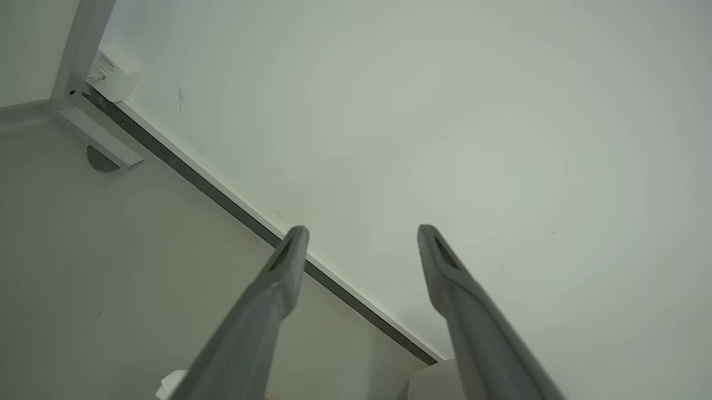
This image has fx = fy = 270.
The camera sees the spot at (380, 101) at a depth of 22.5 inches.
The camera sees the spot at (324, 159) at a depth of 25.4 inches.
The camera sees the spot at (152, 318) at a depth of 18.5 inches.
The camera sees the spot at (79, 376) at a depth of 14.1 inches.
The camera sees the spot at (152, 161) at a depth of 25.9 inches.
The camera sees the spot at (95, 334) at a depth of 15.8 inches.
